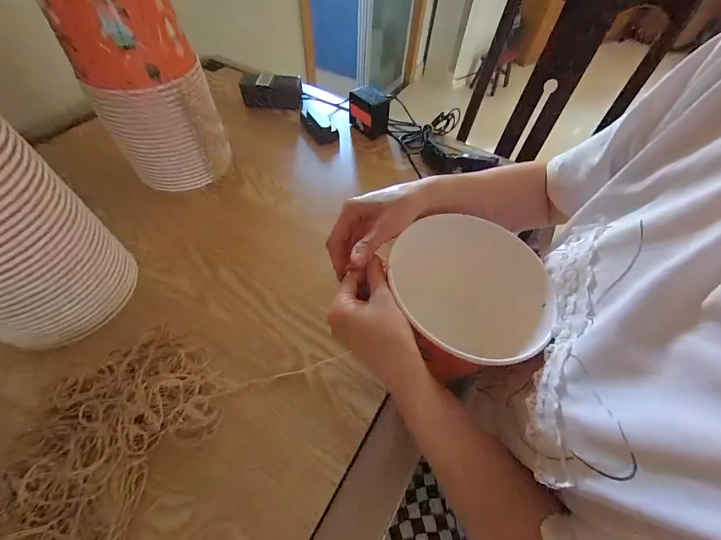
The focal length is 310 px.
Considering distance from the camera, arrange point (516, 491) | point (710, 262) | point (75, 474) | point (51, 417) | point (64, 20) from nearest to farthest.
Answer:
point (710, 262)
point (516, 491)
point (75, 474)
point (51, 417)
point (64, 20)

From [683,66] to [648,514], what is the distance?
309 millimetres

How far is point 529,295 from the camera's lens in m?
0.455

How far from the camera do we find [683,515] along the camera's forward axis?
5.61 inches

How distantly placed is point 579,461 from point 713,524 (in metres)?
0.065

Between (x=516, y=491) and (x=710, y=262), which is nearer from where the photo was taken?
(x=710, y=262)

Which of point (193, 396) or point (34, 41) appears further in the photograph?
point (34, 41)

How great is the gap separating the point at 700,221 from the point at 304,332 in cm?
36.8

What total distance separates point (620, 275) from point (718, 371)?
8.8 cm

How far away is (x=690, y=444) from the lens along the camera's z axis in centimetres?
15.2

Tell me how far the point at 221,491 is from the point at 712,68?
1.758 feet

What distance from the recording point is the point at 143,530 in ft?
0.909

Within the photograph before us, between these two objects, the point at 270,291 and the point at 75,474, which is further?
the point at 270,291

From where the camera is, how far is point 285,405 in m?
0.348

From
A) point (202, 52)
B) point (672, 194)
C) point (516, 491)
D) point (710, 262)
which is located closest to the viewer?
point (710, 262)

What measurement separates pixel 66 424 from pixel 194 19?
1718 millimetres

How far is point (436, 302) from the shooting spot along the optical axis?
48.8 cm

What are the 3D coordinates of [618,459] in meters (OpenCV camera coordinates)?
(0.148, 0.109, 0.176)

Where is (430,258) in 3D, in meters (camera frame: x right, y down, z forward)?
(0.112, -0.019, 0.493)

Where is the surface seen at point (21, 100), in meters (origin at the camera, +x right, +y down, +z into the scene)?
(-0.696, -0.348, 0.629)

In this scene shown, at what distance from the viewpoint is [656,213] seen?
0.734 feet

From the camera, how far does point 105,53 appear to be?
1.223 feet

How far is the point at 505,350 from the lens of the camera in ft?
1.450
